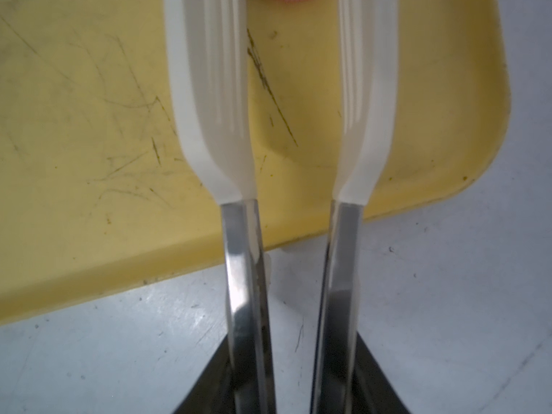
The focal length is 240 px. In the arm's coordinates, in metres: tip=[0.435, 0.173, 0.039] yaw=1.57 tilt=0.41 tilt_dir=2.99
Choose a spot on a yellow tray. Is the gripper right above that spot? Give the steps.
Yellow tray: pixel (87, 215)
Where the gripper would land: (291, 309)
Gap right in the picture ~ -0.089 m
Gap up in the picture ~ 0.042 m
Picture right, in the arm's axes = (cos(yaw), sin(yaw)) = (cos(1.57), sin(1.57)) = (0.001, 1.000)
Picture up, in the arm's axes = (-sin(yaw), cos(yaw)) = (-1.000, 0.001)
Move = gap right * picture right + gap up * picture up = -0.089 * (0.001, 1.000) + 0.042 * (-1.000, 0.001) = (-0.042, -0.089) m
New position = tip + move = (0.435, 0.173) + (-0.042, -0.089) = (0.393, 0.084) m
Length of the move = sqrt((-0.042)**2 + (-0.089)**2) = 0.098 m
Lined up (within 0.02 m)? 0.098 >= 0.02, so no
